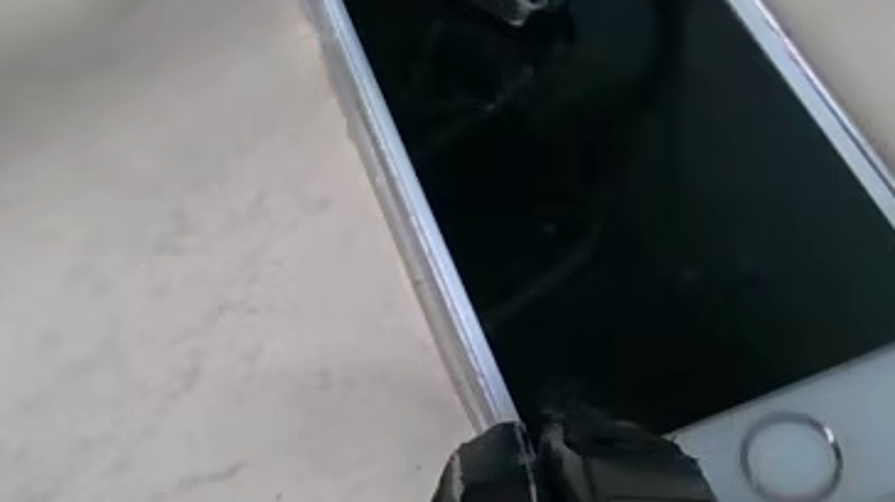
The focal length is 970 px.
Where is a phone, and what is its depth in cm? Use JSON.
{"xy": [736, 276], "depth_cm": 11.6}
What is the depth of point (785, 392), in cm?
10.9
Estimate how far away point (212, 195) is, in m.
0.14
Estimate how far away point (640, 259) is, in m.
0.12
